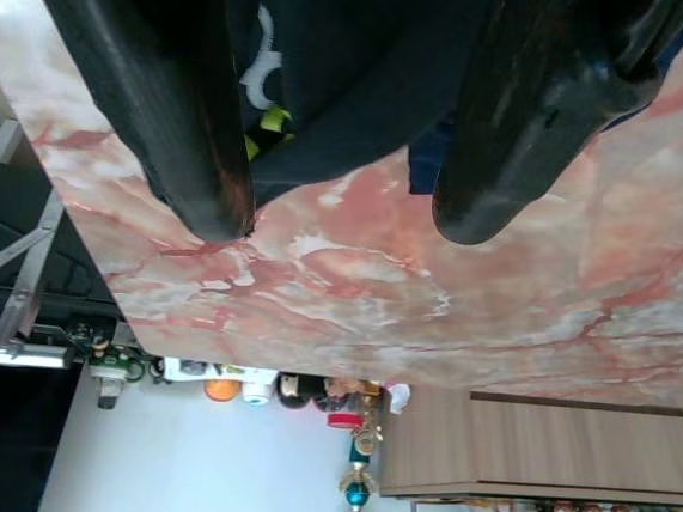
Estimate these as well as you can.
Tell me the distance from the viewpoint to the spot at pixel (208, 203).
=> ~8.0 centimeters.
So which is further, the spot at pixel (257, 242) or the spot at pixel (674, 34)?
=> The spot at pixel (257, 242).
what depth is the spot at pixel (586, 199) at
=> ~29.2 centimeters.
